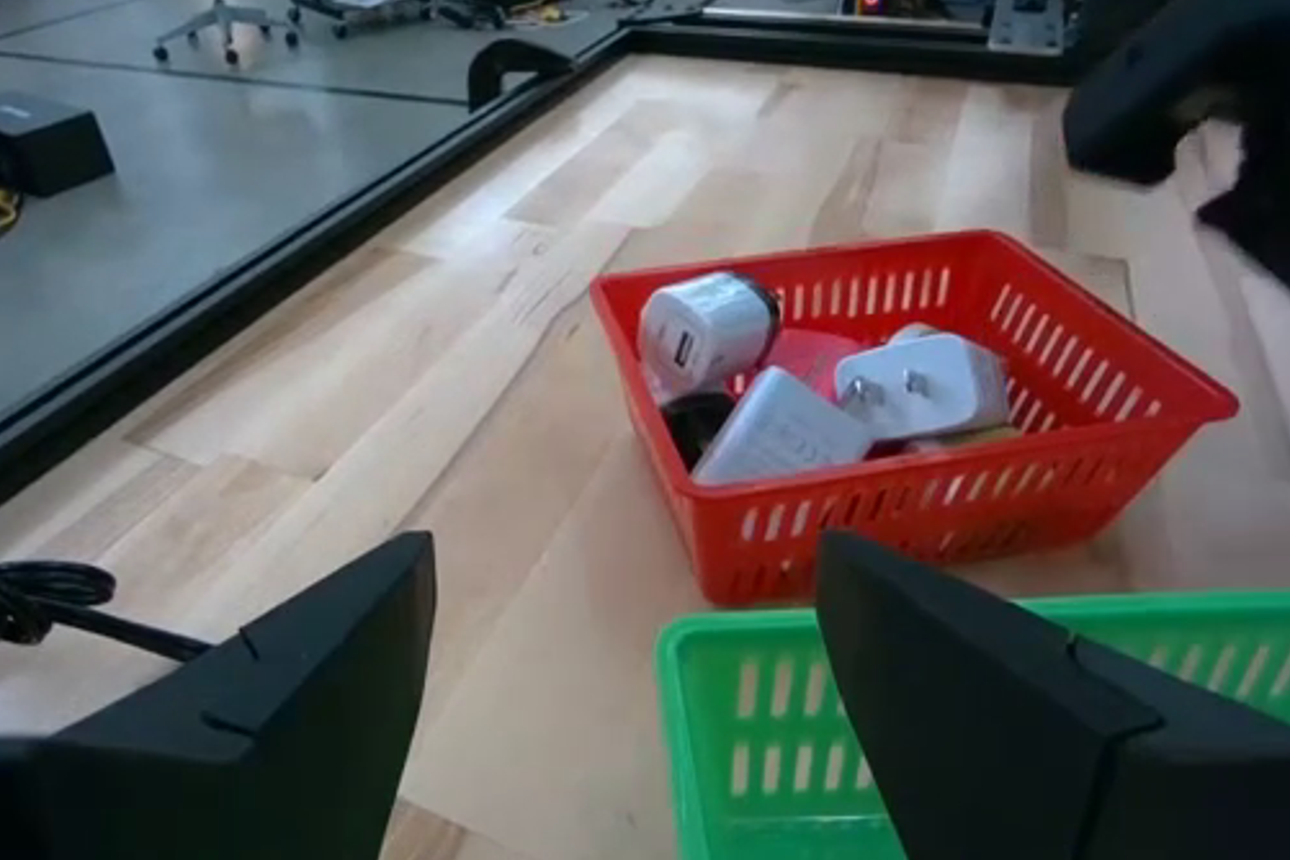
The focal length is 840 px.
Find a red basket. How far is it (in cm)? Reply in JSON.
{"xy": [1111, 397], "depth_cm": 25.1}
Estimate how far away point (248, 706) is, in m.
0.061
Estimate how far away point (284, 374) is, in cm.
34.7
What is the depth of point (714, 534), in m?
0.213
